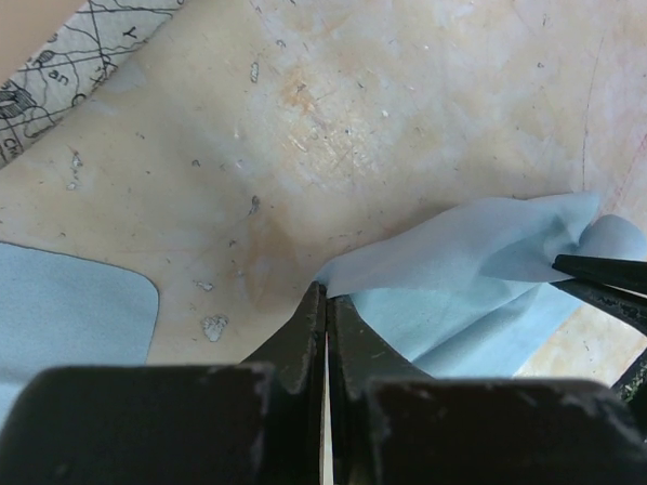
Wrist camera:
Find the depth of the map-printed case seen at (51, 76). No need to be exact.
Roughly 3 inches.
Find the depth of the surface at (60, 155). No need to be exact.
Roughly 5 inches.
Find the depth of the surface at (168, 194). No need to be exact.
Roughly 5 inches.
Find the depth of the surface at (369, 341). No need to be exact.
Roughly 4 inches.
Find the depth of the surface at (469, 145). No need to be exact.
Roughly 6 inches.
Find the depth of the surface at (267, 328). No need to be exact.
Roughly 6 inches.
